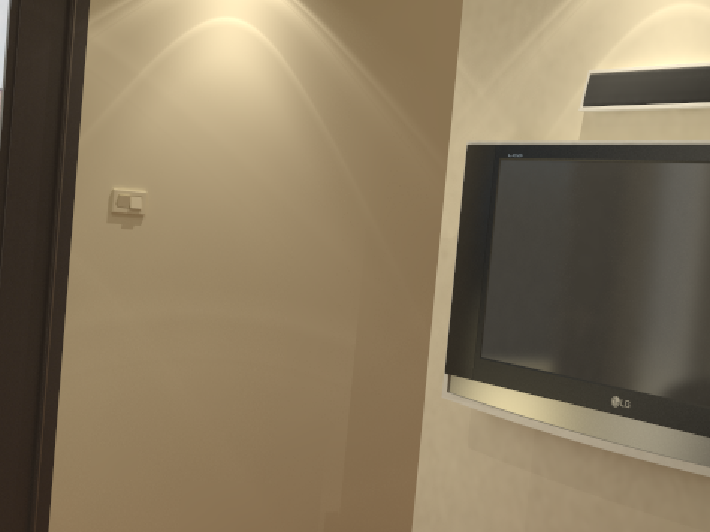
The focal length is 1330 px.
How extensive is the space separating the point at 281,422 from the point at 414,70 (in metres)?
1.45

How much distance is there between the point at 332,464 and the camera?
16.8 feet

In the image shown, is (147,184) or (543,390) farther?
(147,184)

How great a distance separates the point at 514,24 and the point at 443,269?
2.53 ft

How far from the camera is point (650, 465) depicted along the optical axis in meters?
3.42

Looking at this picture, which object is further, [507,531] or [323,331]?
[323,331]

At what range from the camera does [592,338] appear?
3.45 metres

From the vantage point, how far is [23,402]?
4.43m

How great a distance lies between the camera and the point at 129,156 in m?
4.55

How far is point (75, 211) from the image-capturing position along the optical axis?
4.45 metres

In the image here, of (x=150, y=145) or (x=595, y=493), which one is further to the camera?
(x=150, y=145)

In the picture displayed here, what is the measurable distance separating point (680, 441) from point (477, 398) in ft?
2.47

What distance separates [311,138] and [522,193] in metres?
1.42

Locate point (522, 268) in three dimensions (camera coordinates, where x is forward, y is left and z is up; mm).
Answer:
(3689, -455, -7)

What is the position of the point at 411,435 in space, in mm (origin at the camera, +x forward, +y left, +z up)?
(5323, -224, -678)

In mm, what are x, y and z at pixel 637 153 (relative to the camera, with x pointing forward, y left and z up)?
(3361, -693, 277)

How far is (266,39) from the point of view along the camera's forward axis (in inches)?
190

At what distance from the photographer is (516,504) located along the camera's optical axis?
3823 mm

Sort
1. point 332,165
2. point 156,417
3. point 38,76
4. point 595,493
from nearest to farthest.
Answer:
point 595,493, point 38,76, point 156,417, point 332,165

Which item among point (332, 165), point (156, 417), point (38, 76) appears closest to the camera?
point (38, 76)

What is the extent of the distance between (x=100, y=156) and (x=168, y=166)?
258mm

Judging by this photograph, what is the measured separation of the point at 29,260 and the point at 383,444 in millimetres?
1645

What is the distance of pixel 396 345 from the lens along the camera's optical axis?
5.25 meters
